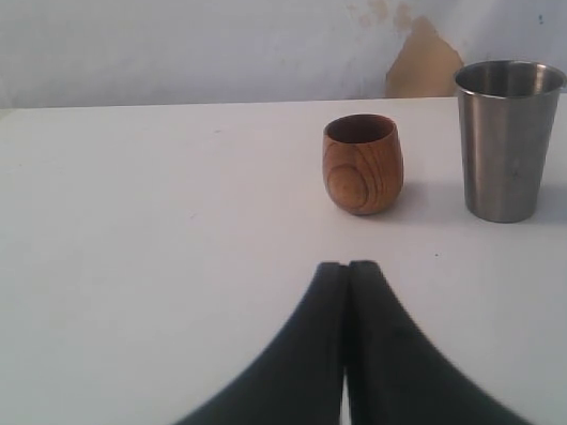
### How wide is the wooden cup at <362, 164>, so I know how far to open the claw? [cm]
around 6.8cm

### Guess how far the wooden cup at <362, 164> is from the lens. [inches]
around 16.9in

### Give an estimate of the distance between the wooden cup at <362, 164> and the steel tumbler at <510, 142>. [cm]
around 11.6cm

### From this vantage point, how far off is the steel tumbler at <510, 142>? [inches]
around 15.6in

